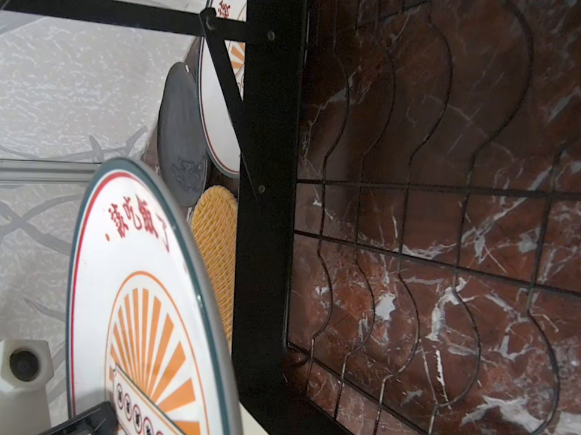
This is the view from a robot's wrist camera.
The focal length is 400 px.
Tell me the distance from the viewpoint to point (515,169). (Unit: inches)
8.7 inches

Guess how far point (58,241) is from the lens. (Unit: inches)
29.3 inches

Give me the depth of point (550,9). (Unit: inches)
8.4 inches

